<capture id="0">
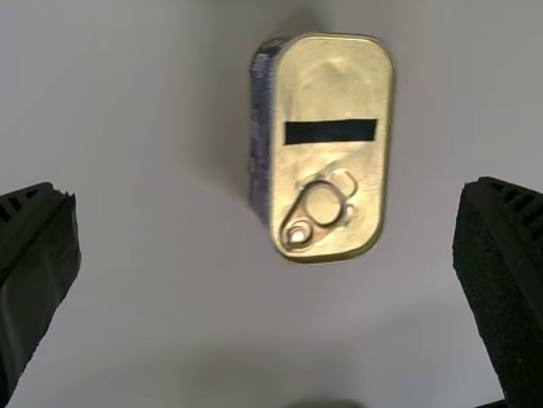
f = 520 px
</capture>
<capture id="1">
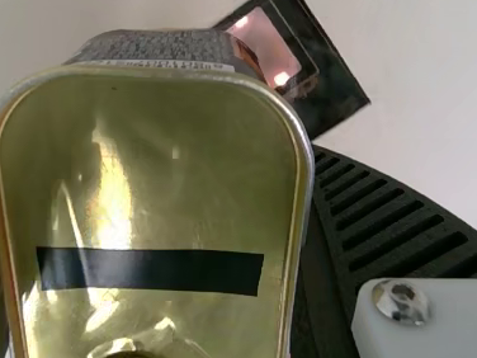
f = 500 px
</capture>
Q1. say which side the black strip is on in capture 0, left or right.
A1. right

